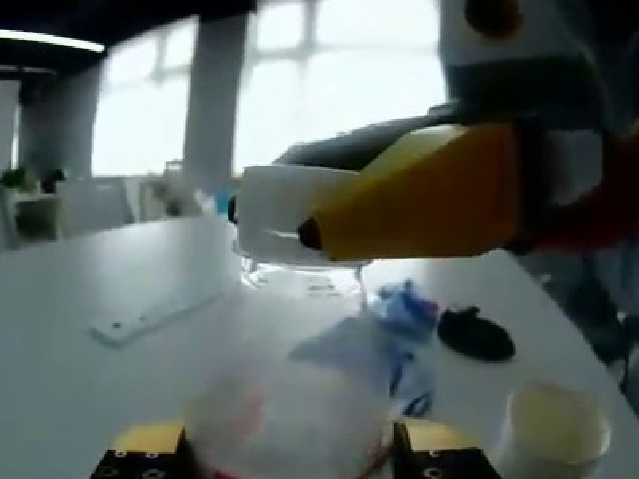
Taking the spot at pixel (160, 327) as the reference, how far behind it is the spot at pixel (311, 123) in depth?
226.5 centimeters.

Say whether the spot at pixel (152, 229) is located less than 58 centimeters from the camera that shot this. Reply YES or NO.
NO.

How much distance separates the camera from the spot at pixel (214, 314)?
40.1 centimeters.

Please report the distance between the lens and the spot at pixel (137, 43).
312.0 centimeters.

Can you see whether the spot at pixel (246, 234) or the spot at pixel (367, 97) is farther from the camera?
The spot at pixel (367, 97).

